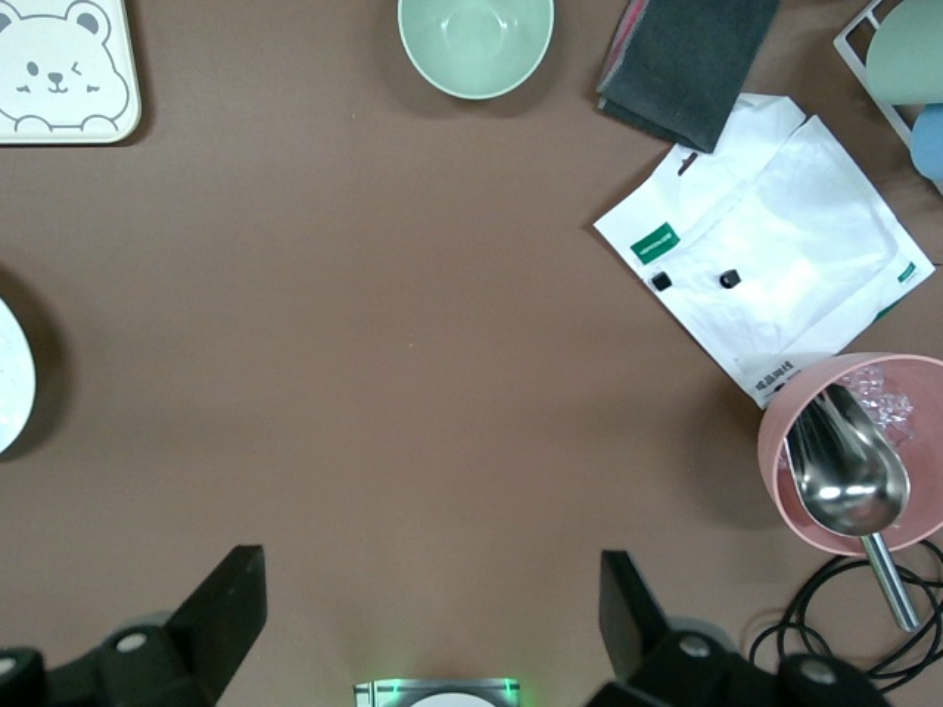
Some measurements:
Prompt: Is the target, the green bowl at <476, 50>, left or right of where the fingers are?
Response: Right.

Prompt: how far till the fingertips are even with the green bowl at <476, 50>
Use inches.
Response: 14 inches.

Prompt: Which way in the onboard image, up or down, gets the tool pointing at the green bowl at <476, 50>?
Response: Up.

